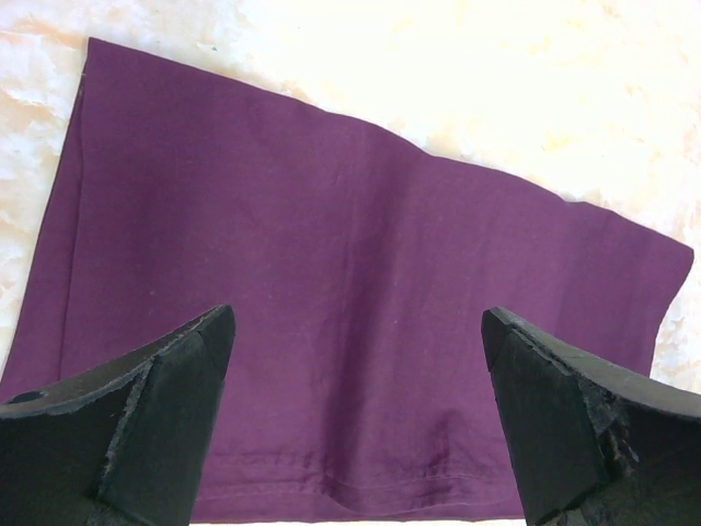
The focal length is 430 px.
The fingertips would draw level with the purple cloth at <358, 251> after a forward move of 14.8 cm.
